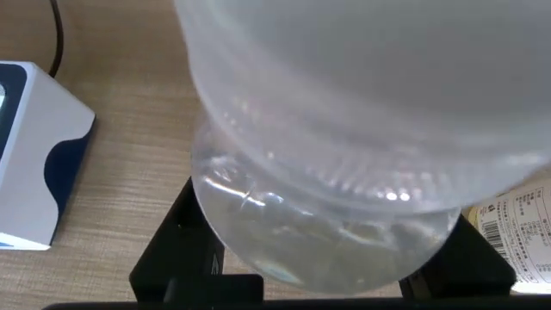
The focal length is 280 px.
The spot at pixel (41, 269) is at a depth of 7 inches.
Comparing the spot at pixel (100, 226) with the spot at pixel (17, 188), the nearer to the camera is the spot at pixel (17, 188).
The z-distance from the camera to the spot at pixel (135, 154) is 8 inches.
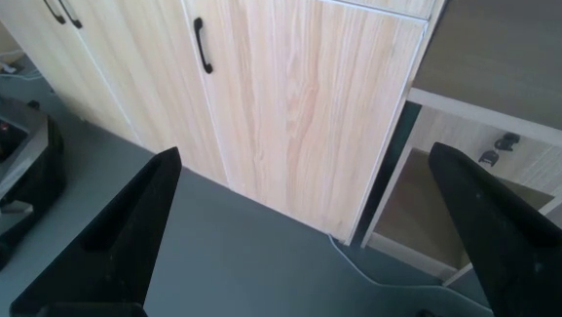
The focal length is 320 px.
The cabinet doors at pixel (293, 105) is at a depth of 27 inches.
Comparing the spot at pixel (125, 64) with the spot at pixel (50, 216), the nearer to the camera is the spot at pixel (125, 64).
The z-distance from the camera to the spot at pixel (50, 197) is 46 inches.
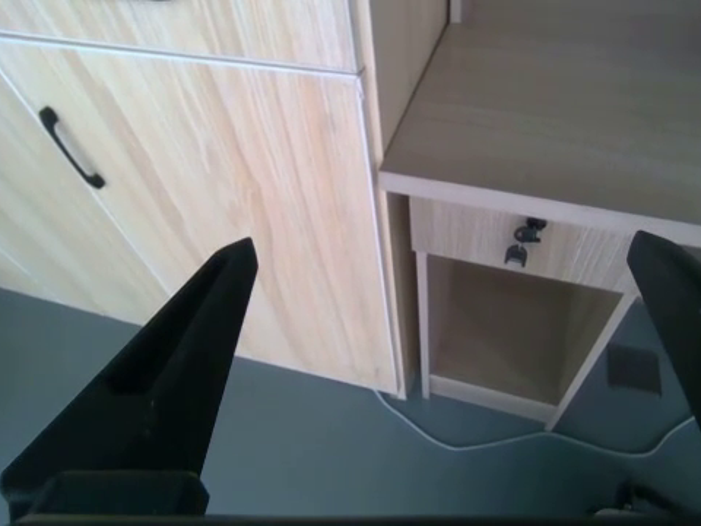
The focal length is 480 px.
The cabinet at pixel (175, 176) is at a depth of 25 inches.
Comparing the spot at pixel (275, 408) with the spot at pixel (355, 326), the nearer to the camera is the spot at pixel (355, 326).
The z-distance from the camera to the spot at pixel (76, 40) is 21 inches.
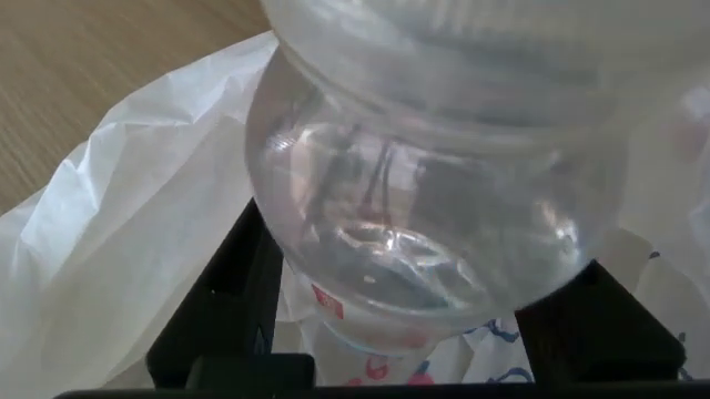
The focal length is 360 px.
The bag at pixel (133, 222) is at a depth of 5 inches.
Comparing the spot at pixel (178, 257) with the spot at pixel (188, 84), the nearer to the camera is the spot at pixel (188, 84).
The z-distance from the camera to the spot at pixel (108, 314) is 6 inches.
